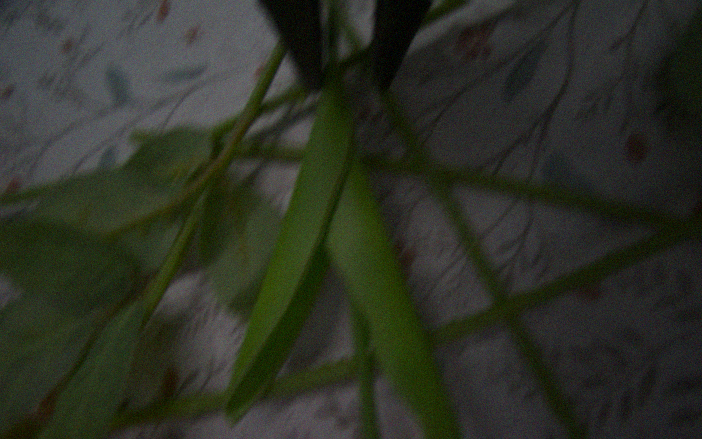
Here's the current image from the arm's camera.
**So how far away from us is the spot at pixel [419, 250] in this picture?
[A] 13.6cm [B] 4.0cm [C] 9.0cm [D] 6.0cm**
[C]

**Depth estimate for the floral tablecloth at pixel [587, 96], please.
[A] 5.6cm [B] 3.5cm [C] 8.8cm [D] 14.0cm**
[C]

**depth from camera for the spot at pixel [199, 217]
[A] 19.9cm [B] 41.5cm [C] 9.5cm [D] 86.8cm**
[C]

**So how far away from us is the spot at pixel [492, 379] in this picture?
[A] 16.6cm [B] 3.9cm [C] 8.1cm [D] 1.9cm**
[C]

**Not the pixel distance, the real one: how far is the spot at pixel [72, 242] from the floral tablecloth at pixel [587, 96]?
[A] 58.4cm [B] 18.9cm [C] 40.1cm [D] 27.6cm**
[B]

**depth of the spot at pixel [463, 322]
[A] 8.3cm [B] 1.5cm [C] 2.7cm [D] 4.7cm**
[A]

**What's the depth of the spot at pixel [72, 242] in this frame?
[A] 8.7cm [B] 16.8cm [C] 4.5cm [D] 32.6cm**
[A]

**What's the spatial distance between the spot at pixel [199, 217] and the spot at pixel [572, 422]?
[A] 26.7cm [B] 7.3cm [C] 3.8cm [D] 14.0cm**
[D]

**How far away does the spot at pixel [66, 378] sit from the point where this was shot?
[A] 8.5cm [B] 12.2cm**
[A]

